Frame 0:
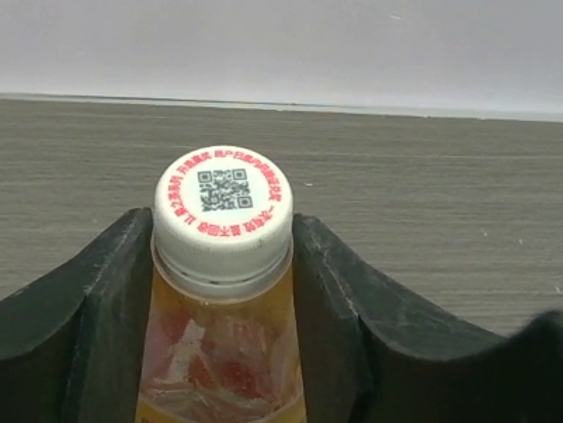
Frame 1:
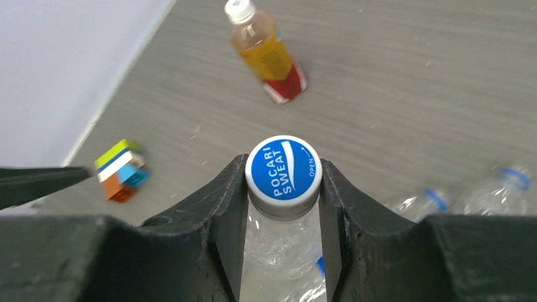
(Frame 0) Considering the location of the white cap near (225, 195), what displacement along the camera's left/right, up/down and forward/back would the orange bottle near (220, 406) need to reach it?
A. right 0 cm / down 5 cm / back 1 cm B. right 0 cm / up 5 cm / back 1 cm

B

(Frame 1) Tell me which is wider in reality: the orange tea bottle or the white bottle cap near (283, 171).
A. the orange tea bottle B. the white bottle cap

A

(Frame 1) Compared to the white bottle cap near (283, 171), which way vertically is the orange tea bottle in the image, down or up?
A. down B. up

B

